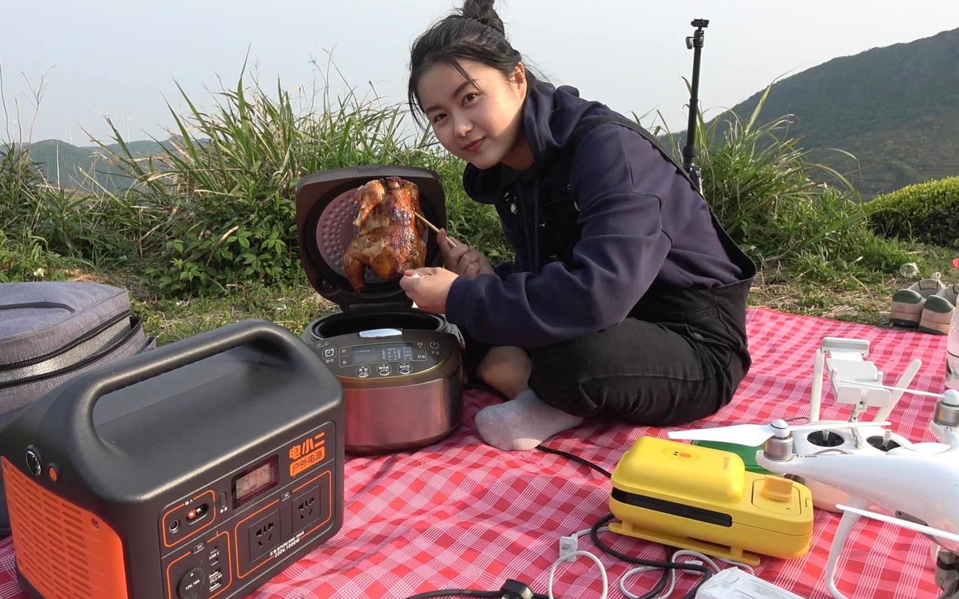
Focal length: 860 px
- If I'm looking through this camera, how far away is the white sock?
A) 10 feet
B) 22 feet
C) 47 feet
D) 5 feet
- D
- The tripod at (694, 103) vs the rice cooker open lid at (338, 232): how much deeper into the scene is the first? A rough figure will do.
- 3 feet
- Need the closer of the black power cable at (574, 459) and the point at (823, 237) to the camera.
A) the point at (823, 237)
B) the black power cable at (574, 459)
- B
- camera to the point at (4, 159) distance pls
A) 6 feet
B) 10 feet
- B
- Give me the range from the camera to the point at (265, 263).
A) 3 feet
B) 8 feet
C) 4 feet
D) 6 feet
- B
- Give the 3D distance separating the tripod at (694, 103) and the white sock at (521, 422).
A) 3 feet
B) 5 feet
- B
- depth from camera for the point at (545, 409)
A) 23 feet
B) 14 feet
C) 8 feet
D) 5 feet
- D
